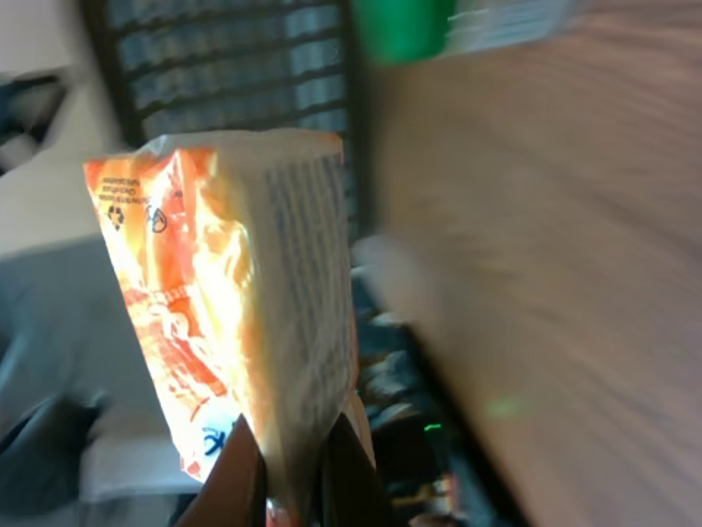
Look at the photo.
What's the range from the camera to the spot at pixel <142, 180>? 0.085 meters.
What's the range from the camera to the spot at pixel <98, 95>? 0.417 meters.
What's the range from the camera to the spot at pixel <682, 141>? 0.196 meters.
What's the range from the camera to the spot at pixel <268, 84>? 0.480 meters.
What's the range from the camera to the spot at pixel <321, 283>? 0.089 meters.
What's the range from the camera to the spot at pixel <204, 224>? 0.072 meters.
